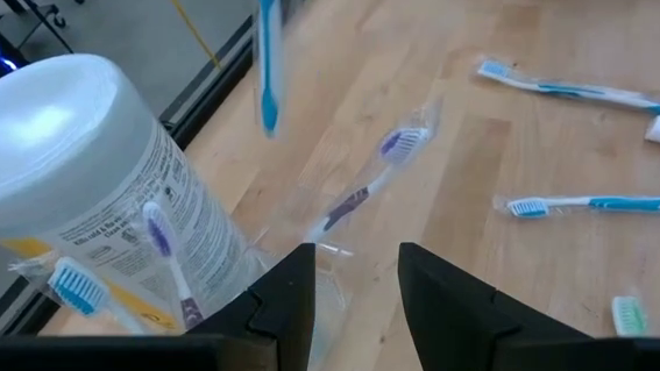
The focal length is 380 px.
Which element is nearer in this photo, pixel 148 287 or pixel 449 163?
pixel 148 287

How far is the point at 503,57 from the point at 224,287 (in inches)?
15.95

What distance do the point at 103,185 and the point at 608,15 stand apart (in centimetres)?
56.9

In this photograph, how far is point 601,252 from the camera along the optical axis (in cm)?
30.3

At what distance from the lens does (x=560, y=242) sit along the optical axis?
31.4 centimetres

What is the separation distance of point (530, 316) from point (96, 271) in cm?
21.4

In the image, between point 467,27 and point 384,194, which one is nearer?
point 384,194

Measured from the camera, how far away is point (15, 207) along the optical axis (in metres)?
0.157

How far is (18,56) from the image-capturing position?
6.325 feet

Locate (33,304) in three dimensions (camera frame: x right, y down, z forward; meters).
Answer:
(-0.283, 0.113, 0.346)

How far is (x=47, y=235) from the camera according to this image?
6.77 inches

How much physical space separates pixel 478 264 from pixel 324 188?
161 millimetres

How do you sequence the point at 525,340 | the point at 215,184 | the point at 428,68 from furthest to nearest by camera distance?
the point at 428,68, the point at 215,184, the point at 525,340

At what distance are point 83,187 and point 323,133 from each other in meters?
0.291

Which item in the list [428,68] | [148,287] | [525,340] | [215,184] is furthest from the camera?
[428,68]

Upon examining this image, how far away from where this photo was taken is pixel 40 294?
13.82 inches

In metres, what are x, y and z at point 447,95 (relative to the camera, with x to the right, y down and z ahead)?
(0.133, -0.102, 0.433)

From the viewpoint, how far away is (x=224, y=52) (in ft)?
6.854

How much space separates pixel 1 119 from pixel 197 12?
258.1 centimetres

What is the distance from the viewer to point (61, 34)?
8.487 feet

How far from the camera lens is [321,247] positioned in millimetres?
349

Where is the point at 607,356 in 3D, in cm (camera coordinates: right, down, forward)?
(2.8, 1.7, 3.8)
